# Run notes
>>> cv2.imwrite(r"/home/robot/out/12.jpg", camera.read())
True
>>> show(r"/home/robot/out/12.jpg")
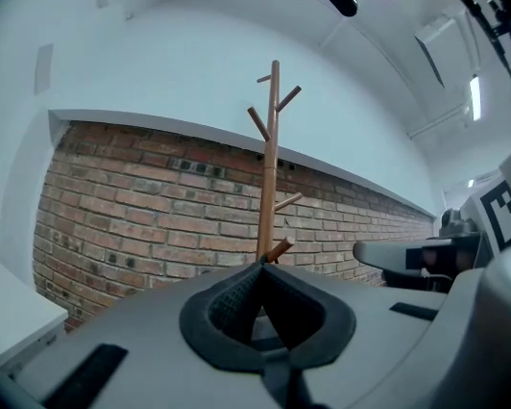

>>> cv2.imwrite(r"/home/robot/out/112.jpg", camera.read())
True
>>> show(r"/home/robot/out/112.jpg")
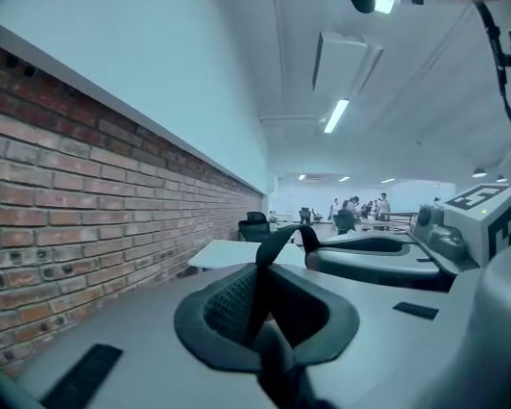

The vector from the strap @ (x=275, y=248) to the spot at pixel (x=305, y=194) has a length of 199.8 inches.
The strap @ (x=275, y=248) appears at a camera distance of 4.2 inches.
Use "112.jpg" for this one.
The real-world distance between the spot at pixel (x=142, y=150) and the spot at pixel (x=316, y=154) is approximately 154.4 inches.
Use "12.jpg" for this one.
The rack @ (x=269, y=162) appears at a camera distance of 13.0 inches.
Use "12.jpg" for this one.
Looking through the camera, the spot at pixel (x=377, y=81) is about 49.4 inches away.
